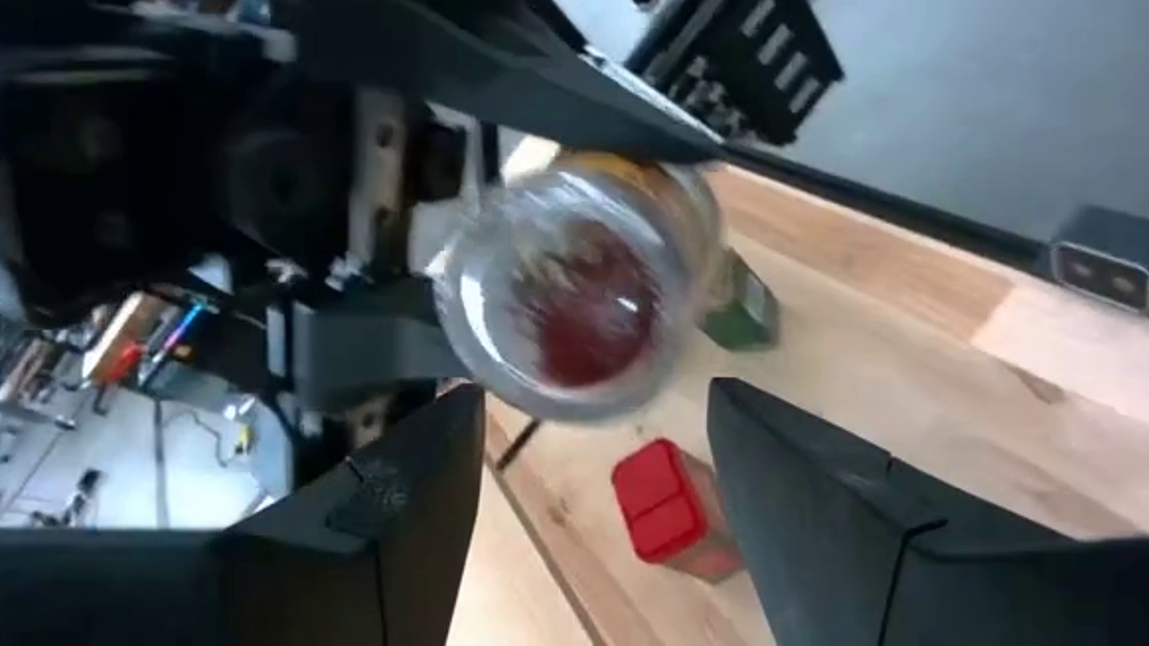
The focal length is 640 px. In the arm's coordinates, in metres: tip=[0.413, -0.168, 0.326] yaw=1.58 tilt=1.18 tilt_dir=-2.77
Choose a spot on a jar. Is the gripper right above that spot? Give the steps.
Jar: pixel (569, 291)
Going straight down, the gripper lands at: (602, 407)
Gap right in the picture: about 0.008 m, after correcting for the viewing angle (in raw pixels, the point is left of the landing spot)
Gap up in the picture: about 0.010 m
Picture right, in the arm's axes = (cos(yaw), sin(yaw)) = (cos(1.58), sin(1.58)) = (-0.009, 1.000)
Picture up, in the arm's axes = (-sin(yaw), cos(yaw)) = (-1.000, -0.009)
Move = gap right * picture right + gap up * picture up = 0.008 * (-0.009, 1.000) + 0.010 * (-1.000, -0.009) = (-0.010, 0.008) m
Goal = tip + move = (0.413, -0.168) + (-0.010, 0.008) = (0.403, -0.160) m
Distance to move = sqrt((-0.010)^2 + 0.008^2) = 0.013 m
Lined up (within 0.02 m)? 0.013 < 0.02, so yes
